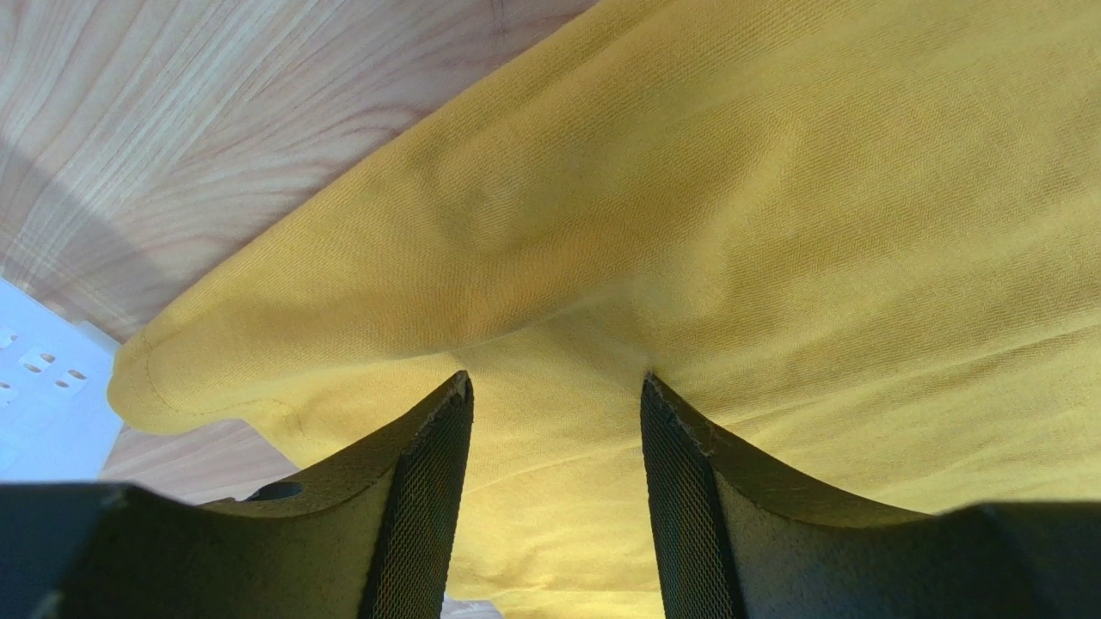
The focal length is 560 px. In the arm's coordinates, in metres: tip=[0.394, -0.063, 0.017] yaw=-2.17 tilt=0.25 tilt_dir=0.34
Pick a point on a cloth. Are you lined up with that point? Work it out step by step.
Cloth: at (751, 199)
Where the gripper would land: (555, 386)
Error right in the picture ≈ 0.037 m
Error up in the picture ≈ 0.061 m
Picture right, in the arm's axes = (cos(yaw), sin(yaw)) = (cos(-2.17), sin(-2.17)) = (-0.564, -0.826)
Picture up, in the arm's axes = (-sin(yaw), cos(yaw)) = (0.826, -0.564)
Move = error right * picture right + error up * picture up = 0.037 * (-0.564, -0.826) + 0.061 * (0.826, -0.564) = (0.030, -0.065) m
New position = tip + move = (0.394, -0.063) + (0.030, -0.065) = (0.424, -0.128) m
Length of the move = sqrt(0.030^2 + (-0.065)^2) = 0.072 m
Lined up (within 0.02 m)? 0.072 >= 0.02, so no
